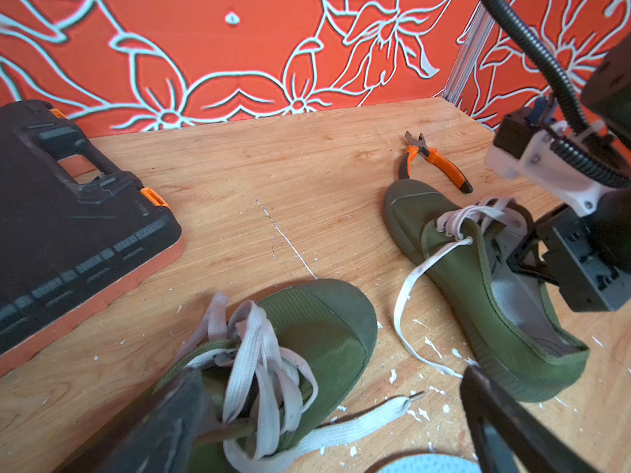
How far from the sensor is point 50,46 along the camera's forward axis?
0.334m

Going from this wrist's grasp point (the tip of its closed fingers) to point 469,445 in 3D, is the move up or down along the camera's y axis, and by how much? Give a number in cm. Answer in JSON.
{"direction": "down", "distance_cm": 11.0}

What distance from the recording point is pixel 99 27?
0.341 meters

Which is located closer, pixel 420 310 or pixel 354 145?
pixel 420 310

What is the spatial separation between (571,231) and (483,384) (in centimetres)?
18.9

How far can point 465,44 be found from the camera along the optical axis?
639 millimetres

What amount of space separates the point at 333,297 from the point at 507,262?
17.3 centimetres

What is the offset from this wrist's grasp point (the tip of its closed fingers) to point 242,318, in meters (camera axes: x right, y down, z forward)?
(-0.053, 0.003, 0.084)

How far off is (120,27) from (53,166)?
21.1cm

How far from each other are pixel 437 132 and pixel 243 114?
39.6 cm

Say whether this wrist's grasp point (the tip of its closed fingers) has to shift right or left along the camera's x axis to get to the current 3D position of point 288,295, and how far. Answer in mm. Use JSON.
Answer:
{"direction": "left", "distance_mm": 28}

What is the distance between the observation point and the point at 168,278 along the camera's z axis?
27.3cm

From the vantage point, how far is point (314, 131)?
481 millimetres

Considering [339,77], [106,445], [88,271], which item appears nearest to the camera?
[106,445]

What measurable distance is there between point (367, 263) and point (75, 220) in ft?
0.911

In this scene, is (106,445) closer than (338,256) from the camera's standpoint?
Yes

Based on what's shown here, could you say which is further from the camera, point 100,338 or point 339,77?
point 339,77

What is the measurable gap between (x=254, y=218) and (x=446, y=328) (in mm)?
248

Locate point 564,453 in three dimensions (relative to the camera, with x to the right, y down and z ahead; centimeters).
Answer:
(5.8, 4.7, 6.0)

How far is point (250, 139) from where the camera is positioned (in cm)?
44.1

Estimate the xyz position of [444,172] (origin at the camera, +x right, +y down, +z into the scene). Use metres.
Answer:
(0.228, -0.105, 0.451)

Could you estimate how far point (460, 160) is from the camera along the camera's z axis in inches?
19.03

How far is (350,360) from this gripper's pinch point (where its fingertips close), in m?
0.116

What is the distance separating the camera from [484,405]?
0.081 meters

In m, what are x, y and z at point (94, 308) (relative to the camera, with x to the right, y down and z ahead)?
(-0.184, 0.056, 0.234)

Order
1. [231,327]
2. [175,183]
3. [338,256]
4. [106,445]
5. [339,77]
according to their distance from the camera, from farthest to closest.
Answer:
[339,77] → [175,183] → [338,256] → [231,327] → [106,445]

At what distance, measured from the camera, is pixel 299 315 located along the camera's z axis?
0.721 ft
